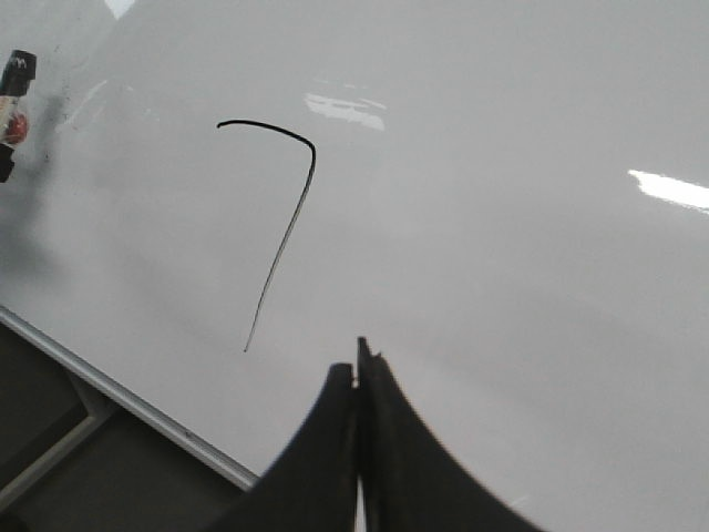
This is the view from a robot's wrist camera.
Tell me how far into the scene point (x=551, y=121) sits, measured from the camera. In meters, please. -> Depth: 0.323 meters.
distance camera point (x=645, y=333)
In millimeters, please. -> 301 millimeters.
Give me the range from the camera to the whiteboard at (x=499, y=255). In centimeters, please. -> Its depth is about 33.9 centimeters.
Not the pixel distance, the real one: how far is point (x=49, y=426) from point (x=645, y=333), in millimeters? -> It's about 1174 millimeters.
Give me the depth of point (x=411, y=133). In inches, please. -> Its depth is about 14.5 inches.
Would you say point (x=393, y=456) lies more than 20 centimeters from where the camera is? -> No.
